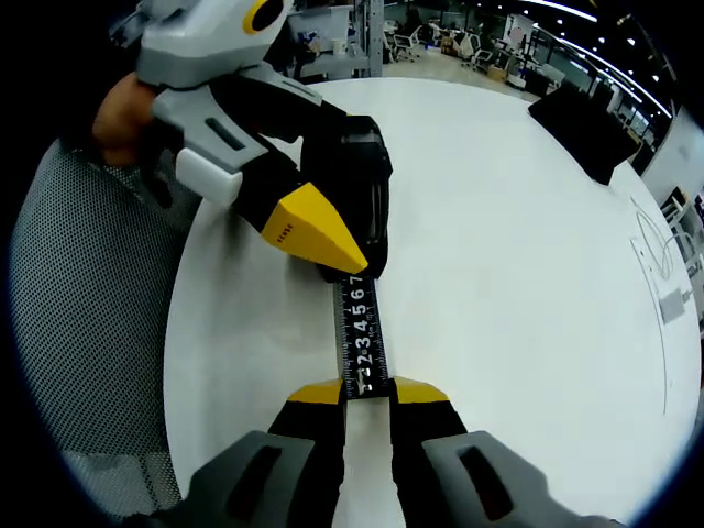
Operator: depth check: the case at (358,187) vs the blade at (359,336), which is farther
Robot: blade
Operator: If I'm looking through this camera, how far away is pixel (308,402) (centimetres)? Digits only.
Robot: 8.0
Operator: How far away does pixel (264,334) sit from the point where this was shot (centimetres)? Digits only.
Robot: 13.8
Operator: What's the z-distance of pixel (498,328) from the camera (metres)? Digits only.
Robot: 0.133
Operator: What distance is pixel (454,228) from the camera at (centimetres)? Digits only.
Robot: 17.1
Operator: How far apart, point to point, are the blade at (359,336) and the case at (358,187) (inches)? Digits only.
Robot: 3.0
